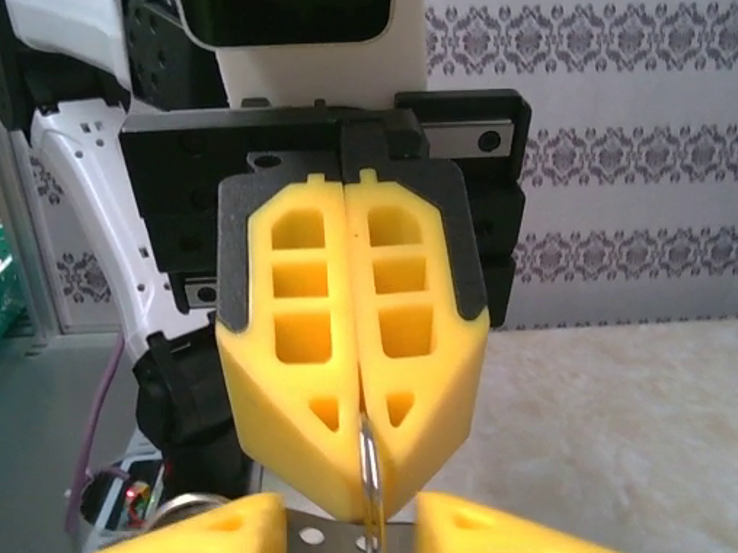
depth from camera for the surface at x=213, y=451
No need to be exact.
Answer:
0.42 meters.
Depth reading at the surface at x=136, y=9? No need to be exact.
Answer:
0.26 meters.
Is the gap between the camera and the surface at x=125, y=320 smaller than 1 meter? Answer yes or no.
Answer:
Yes.
I'd like the distance from the camera to the surface at x=424, y=245. No need to be exact.
Answer:
0.11 meters.
I'd like the distance from the camera to the surface at x=3, y=194. No need to be exact.
Answer:
0.64 meters.
Depth estimate for the surface at x=709, y=102, please. No need to be exact.
Answer:
0.72 meters.
Estimate the distance between the camera and the surface at x=226, y=185. No need to be exact.
Answer:
0.12 meters.
Give an estimate of the distance between the surface at x=213, y=451 and the surface at x=136, y=9. No need to be exact.
Answer:
0.30 meters.
